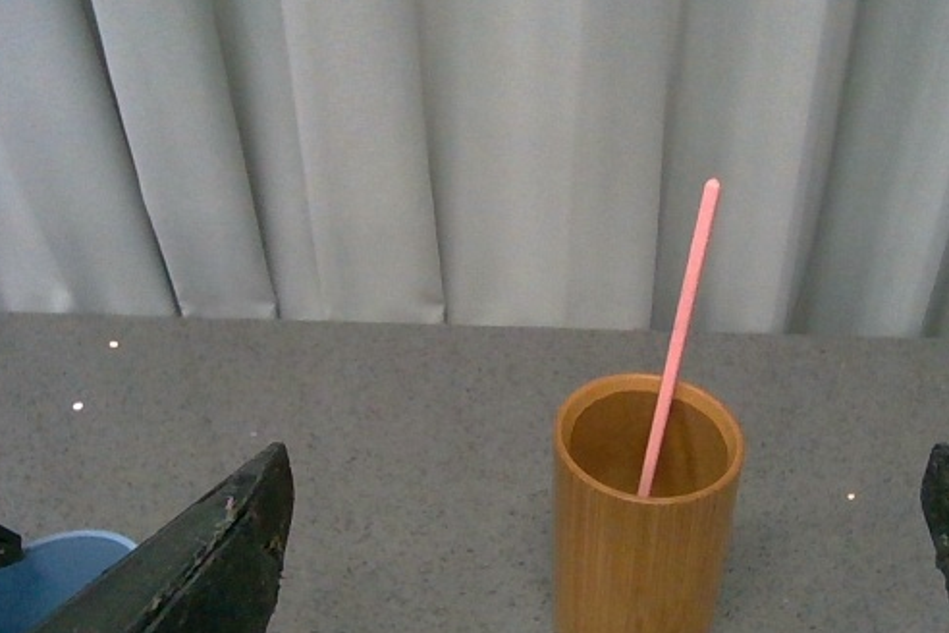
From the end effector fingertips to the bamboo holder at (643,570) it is 24.1 cm.
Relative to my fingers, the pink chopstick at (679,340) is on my right.
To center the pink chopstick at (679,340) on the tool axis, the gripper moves 6.0 cm to the right and 12.5 cm down.
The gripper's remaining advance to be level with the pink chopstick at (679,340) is 21.7 cm.
